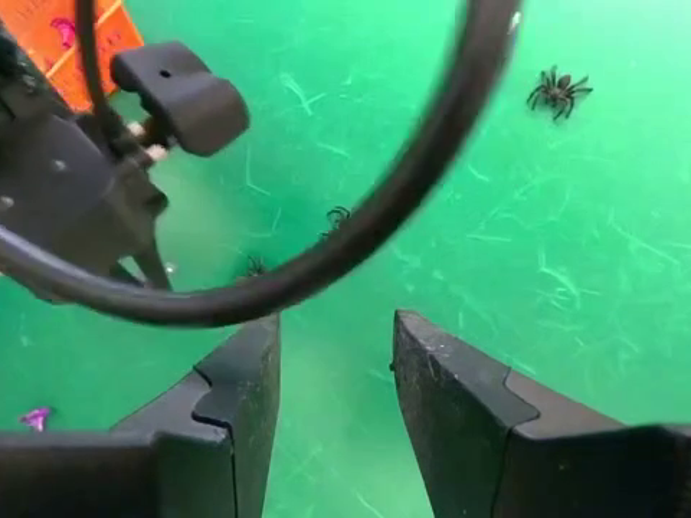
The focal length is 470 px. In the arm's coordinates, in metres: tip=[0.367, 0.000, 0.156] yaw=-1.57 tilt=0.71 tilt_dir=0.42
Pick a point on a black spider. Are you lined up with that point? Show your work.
Black spider: pixel (556, 91)
Going straight down, the gripper lands at: (348, 335)
Offset right in the image ≈ 0.088 m
Offset up in the image ≈ 0.155 m
Image right, in the arm's axes = (cos(yaw), sin(yaw)) = (cos(-1.57), sin(-1.57)) = (0.001, -1.000)
Image up, in the arm's axes = (-sin(yaw), cos(yaw)) = (1.000, 0.001)
Move = offset right × image right + offset up × image up = 0.088 × (0.001, -1.000) + 0.155 × (1.000, 0.001) = (0.155, -0.088) m
New position = tip + move = (0.367, 0.000) + (0.155, -0.088) = (0.522, -0.088) m
Length of the move = √(0.155² + (-0.088)²) = 0.178 m
Lined up (within 0.02 m)? 0.178 ≥ 0.02, so no
